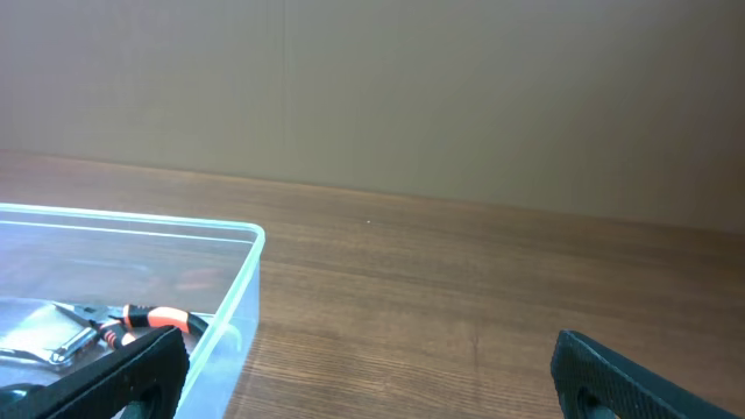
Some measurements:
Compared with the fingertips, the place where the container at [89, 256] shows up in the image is higher.
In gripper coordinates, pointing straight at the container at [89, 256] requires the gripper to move down.
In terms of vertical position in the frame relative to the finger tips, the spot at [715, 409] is further down.
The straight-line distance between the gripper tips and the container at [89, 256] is 35 centimeters.
